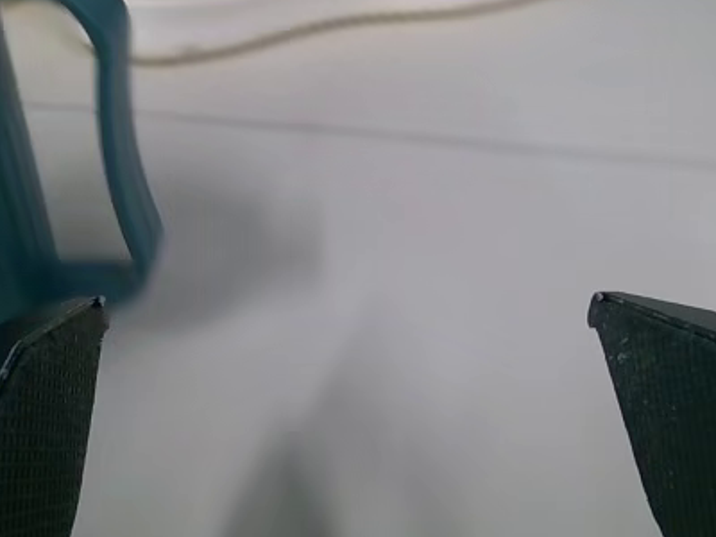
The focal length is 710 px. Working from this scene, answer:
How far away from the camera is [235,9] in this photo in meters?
0.30

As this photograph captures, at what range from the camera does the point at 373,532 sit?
13.5 centimetres

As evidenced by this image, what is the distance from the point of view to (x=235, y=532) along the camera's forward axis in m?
0.13

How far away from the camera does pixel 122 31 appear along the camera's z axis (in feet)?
0.45

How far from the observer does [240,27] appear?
302mm

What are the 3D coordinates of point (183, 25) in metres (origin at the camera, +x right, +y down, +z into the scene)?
(-0.072, -0.100, 0.288)

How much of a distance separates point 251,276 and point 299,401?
4.6 cm

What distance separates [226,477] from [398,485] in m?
0.04

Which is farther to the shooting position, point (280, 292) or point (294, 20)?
point (294, 20)

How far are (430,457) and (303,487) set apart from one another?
2.7cm

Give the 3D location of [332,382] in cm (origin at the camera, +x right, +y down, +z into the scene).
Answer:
(-0.6, 2.6, 16.3)

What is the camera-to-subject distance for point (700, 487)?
0.08 m

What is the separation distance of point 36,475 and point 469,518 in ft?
0.30

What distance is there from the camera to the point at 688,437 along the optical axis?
8.2cm

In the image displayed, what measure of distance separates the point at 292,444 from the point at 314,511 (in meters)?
0.02

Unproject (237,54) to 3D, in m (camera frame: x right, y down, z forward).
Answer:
(-0.054, -0.094, 0.310)

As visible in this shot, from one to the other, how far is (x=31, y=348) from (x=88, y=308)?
0.02 m

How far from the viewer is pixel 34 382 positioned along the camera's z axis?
71 millimetres

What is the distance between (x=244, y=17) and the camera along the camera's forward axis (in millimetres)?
300
